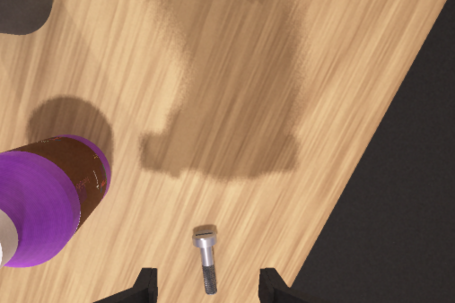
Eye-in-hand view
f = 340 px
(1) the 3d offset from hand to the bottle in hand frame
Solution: Approximately 8.1 centimetres left, 3.5 centimetres up and 0.2 centimetres forward.
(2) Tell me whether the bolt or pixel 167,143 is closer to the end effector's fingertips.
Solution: My pick is the bolt.
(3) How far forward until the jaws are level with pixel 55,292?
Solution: Looks like 11.1 centimetres.
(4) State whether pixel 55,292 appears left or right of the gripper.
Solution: Left, judging by the image.
